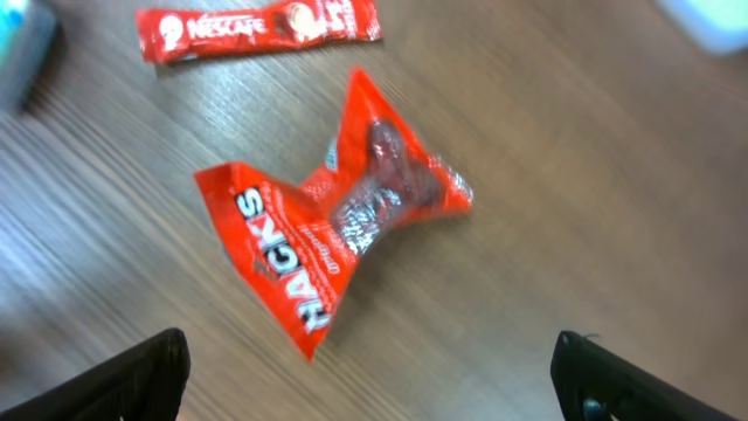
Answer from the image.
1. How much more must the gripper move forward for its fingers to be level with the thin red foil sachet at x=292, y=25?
20.6 cm
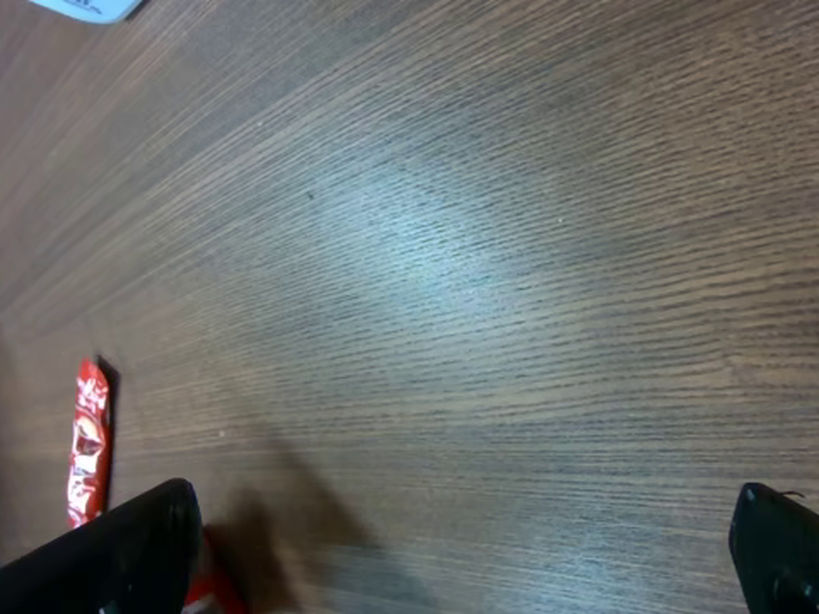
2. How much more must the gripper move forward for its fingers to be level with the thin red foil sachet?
23.7 cm
